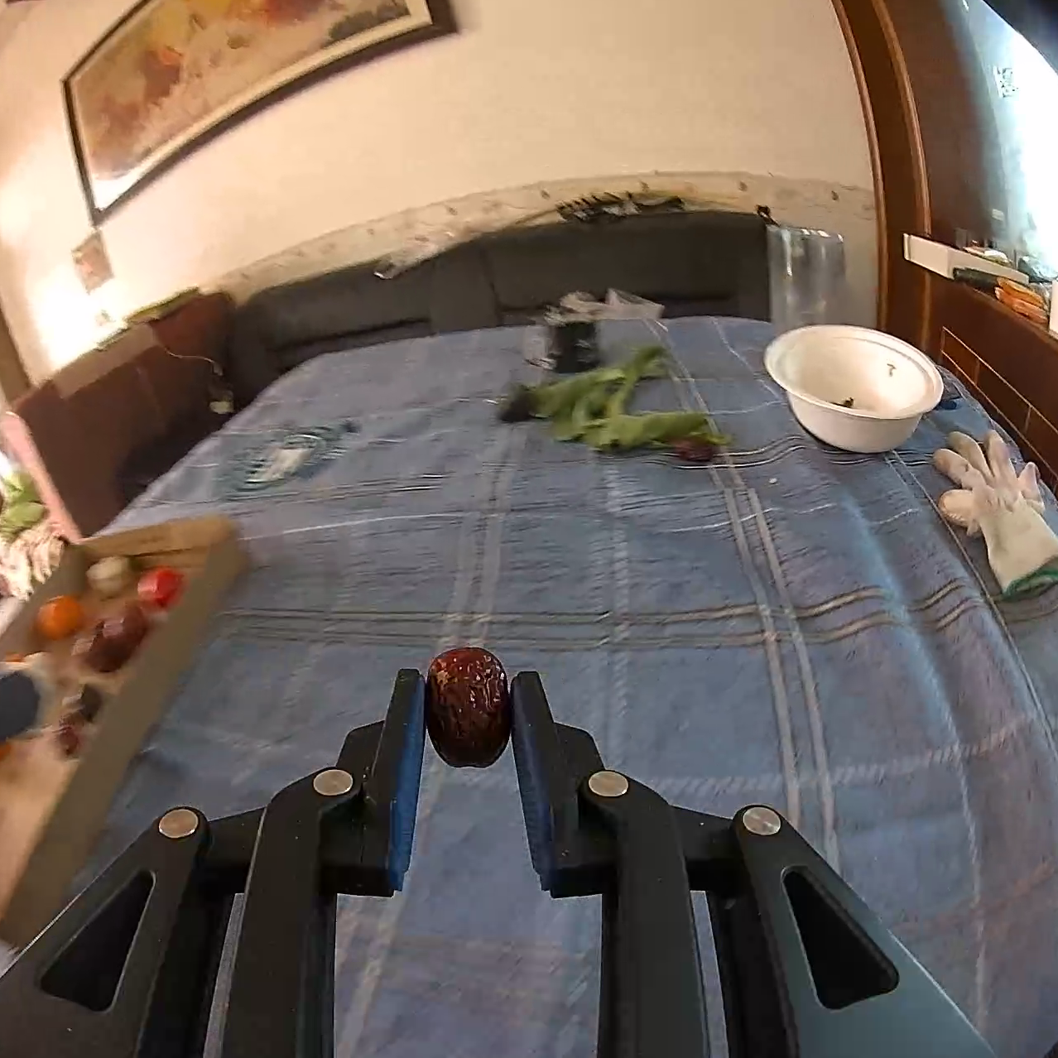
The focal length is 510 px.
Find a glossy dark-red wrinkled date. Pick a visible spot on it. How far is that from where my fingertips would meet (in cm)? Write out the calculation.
Where the fingertips would meet: at (465, 693), depth ~ 12.9 cm
Glossy dark-red wrinkled date: at (468, 717), depth ~ 11.2 cm
Forward = object depth - fingertip depth = 11.2 - 12.9 = -1.7 cm
Right of the fingertips ~ 0.0 cm
Down from the fingertips ~ 0.1 cm
Total distance = sqrt(forward**2 + right**2 + down**2) = sqrt((-1.7)**2 + 0.0**2 + 0.1**2) = 1.7 cm
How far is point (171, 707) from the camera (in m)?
0.248
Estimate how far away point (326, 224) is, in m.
1.468
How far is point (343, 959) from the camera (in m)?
0.134
